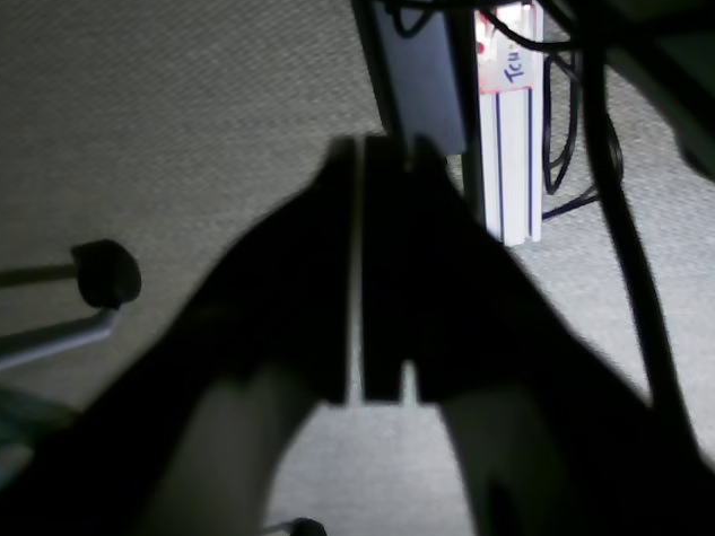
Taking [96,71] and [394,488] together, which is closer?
[96,71]

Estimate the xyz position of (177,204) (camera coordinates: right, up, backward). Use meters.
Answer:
(-0.219, 0.078, -0.758)

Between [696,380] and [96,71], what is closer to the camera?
[96,71]

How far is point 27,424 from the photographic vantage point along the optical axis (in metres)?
1.019

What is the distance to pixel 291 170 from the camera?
28.47 inches

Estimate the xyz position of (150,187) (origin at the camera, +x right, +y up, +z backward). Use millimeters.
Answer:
(-248, 97, -746)

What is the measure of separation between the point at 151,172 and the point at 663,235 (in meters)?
0.637

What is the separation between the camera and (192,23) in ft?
2.045

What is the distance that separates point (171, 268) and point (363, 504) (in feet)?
2.006

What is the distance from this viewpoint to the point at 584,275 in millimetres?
802

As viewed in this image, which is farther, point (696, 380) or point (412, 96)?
point (696, 380)

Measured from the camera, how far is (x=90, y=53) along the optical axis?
0.648m

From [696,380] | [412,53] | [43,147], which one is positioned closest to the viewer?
[412,53]

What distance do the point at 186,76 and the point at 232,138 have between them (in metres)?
0.082

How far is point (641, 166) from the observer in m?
0.705

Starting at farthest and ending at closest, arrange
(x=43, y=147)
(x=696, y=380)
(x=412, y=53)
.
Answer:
(x=696, y=380), (x=43, y=147), (x=412, y=53)

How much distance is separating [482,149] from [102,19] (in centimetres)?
41.4

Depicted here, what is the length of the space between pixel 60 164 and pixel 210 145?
0.183 m

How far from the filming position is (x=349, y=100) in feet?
2.190

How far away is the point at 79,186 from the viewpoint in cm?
74.8

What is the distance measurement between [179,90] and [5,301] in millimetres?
426

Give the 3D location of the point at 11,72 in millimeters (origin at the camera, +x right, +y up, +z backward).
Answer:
(-370, 210, -664)

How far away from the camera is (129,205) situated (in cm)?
76.3
